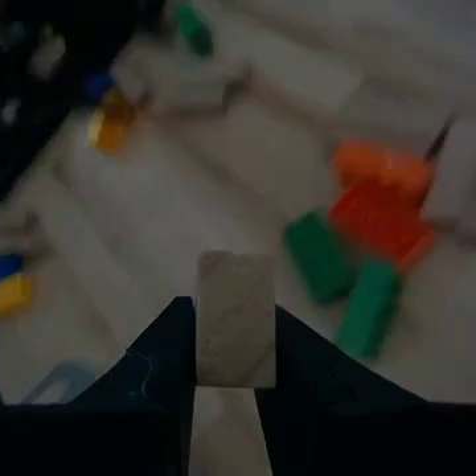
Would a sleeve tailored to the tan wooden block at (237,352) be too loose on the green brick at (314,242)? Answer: no
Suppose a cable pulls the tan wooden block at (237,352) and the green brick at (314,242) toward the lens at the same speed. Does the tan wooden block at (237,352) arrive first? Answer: yes
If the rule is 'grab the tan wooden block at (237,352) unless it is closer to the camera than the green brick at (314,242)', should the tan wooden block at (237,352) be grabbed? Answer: no
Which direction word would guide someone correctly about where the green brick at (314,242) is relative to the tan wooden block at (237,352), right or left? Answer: right
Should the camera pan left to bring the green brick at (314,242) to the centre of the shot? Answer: no
